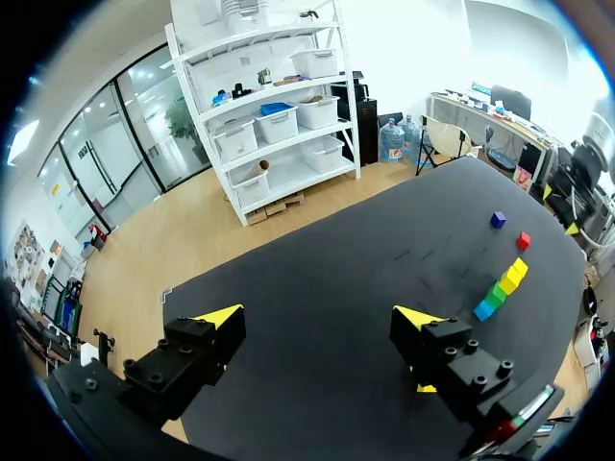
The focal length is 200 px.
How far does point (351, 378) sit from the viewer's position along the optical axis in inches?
9.52

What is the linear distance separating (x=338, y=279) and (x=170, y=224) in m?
2.25

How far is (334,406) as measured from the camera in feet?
0.70

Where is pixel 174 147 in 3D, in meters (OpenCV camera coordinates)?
(-2.044, -1.255, 2.174)

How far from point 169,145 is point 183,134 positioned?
0.26 metres

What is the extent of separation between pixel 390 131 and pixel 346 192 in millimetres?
817

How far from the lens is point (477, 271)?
31.3cm

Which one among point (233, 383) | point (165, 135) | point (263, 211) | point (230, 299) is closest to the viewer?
point (233, 383)

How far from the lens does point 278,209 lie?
5.341ft

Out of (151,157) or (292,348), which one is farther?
(151,157)

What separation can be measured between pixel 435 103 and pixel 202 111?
2.63 meters

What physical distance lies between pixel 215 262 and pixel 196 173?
6.461ft

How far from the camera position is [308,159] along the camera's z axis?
1689 millimetres

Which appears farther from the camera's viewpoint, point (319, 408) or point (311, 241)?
point (311, 241)

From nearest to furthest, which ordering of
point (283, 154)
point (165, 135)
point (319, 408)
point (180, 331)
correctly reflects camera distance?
point (180, 331) < point (319, 408) < point (283, 154) < point (165, 135)

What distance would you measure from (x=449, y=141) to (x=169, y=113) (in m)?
3.22

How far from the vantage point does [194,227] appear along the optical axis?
1.73 metres

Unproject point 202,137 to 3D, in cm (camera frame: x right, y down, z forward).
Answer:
(-73.2, -62.0, 103.5)

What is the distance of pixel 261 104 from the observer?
1385mm

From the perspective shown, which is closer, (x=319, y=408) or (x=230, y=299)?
(x=319, y=408)

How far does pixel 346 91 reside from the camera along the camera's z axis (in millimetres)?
1337

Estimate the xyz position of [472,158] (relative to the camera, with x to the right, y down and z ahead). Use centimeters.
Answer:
(64.1, -31.3, 60.8)

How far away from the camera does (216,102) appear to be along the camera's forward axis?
1071 mm
